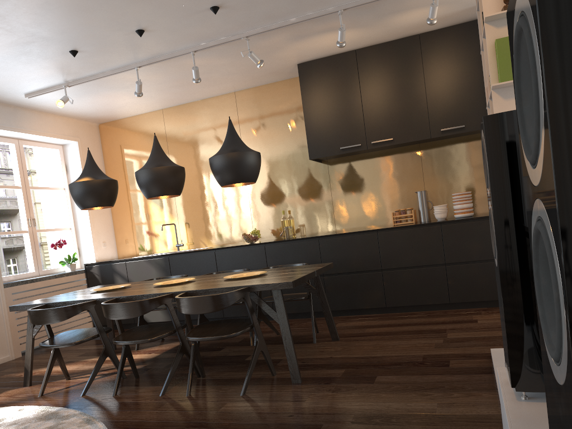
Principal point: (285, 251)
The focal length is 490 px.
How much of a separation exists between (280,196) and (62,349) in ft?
10.0

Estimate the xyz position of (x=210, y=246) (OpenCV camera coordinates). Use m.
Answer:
(-0.99, -0.07, 6.52)

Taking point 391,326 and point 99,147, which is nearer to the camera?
point 391,326

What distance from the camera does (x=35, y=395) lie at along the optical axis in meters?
3.80

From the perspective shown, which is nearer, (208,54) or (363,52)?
(208,54)

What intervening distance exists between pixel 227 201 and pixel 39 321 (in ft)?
10.4

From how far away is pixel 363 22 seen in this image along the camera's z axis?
177 inches

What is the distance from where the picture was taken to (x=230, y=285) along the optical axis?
11.4 feet

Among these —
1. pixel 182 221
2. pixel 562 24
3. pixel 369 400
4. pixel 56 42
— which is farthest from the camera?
pixel 182 221

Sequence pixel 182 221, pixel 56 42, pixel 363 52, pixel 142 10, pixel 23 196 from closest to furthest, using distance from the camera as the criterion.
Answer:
pixel 142 10
pixel 56 42
pixel 363 52
pixel 23 196
pixel 182 221

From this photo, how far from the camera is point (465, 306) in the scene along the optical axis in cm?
488

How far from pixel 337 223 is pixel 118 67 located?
2.90 m

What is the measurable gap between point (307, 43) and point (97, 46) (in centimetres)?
195

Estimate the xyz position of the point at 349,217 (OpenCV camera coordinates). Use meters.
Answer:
(0.76, -0.41, 5.86)

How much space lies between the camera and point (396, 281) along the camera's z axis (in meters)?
5.05

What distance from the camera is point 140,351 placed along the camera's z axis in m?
4.86

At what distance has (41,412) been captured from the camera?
3.32m

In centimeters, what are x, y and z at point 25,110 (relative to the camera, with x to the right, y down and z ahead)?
(-304, -165, 578)

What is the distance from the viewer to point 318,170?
19.5 feet

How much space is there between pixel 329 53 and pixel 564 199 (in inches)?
202

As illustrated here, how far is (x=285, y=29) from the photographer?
14.6 feet

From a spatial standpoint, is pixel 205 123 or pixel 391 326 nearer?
pixel 391 326

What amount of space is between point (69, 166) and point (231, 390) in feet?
15.2
